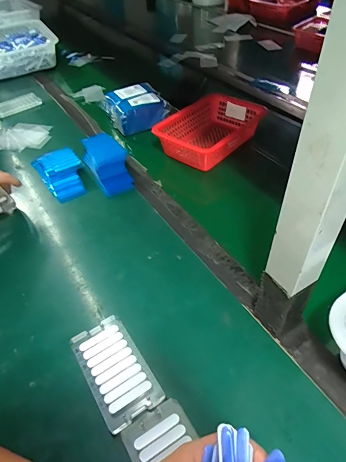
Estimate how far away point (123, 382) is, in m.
0.386
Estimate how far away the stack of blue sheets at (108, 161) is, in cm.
66.5
